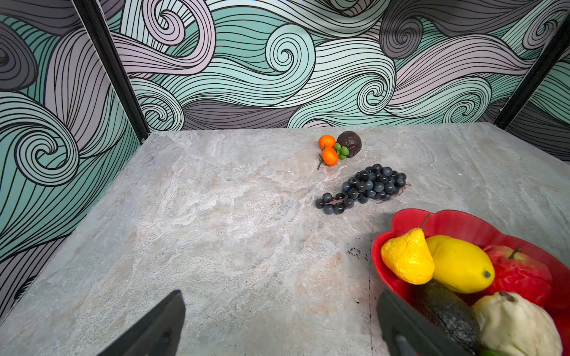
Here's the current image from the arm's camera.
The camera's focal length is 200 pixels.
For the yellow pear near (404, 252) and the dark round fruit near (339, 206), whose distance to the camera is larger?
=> The dark round fruit
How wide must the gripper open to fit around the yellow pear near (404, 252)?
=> 5.1 cm
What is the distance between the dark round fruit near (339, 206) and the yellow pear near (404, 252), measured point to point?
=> 13.6 cm
